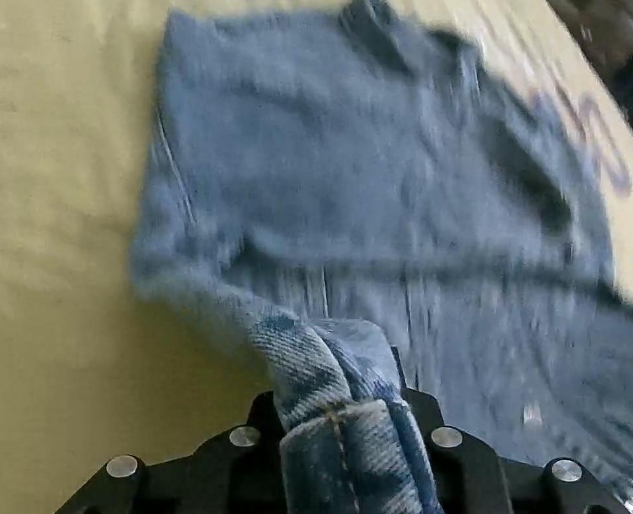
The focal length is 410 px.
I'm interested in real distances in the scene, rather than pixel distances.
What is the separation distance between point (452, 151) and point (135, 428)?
1.156ft

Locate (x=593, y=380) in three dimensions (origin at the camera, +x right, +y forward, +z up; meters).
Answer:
(0.288, 0.336, -0.131)

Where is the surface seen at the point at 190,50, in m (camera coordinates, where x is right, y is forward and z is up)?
(-0.110, 0.303, 0.176)

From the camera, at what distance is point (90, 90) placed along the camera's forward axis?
0.27 metres

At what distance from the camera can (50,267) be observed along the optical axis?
0.715ft

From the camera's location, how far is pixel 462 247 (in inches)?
13.17

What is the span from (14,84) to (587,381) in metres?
0.60

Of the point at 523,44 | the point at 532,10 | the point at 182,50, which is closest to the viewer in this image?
the point at 182,50

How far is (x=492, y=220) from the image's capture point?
0.35 metres

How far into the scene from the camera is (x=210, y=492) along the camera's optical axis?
0.06 metres

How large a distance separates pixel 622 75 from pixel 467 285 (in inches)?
75.42

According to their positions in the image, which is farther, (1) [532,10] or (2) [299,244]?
(1) [532,10]

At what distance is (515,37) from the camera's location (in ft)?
1.98

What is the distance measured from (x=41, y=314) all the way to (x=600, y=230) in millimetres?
569

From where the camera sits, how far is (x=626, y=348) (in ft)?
1.21

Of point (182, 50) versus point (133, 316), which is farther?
point (182, 50)

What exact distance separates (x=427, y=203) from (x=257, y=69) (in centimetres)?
18.8

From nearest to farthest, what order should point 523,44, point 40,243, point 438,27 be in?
1. point 40,243
2. point 438,27
3. point 523,44

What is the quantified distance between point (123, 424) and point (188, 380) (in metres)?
0.05

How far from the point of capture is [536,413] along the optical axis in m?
0.29

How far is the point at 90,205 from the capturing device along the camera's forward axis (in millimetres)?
241

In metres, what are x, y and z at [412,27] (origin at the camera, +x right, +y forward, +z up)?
(0.112, 0.424, 0.278)

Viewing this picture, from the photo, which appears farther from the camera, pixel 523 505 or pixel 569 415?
pixel 569 415
